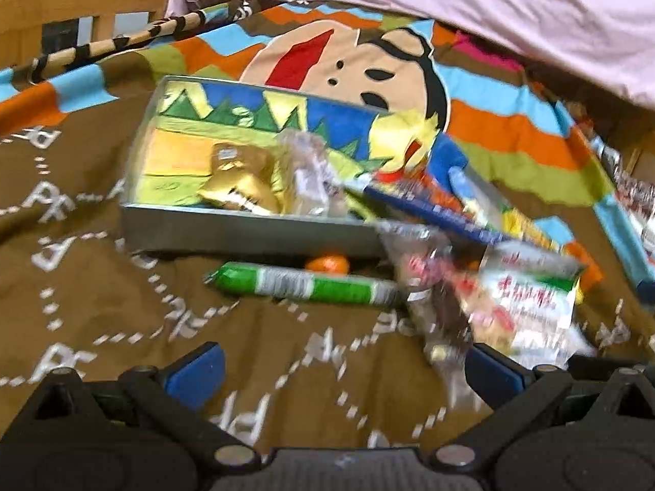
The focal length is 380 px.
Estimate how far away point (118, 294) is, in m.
0.185
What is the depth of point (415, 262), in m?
0.245
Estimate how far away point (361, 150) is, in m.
0.442
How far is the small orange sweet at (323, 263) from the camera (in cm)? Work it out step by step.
Actual size ~ 3.2 cm
Edge pixels: (306, 263), (349, 265)
Size in pixels = sqrt((349 - 306)**2 + (265 - 263)**2) = 43 px
Depth = focal length * actual size / size in pixels = 380 * 3.2 / 43 = 28.3 cm
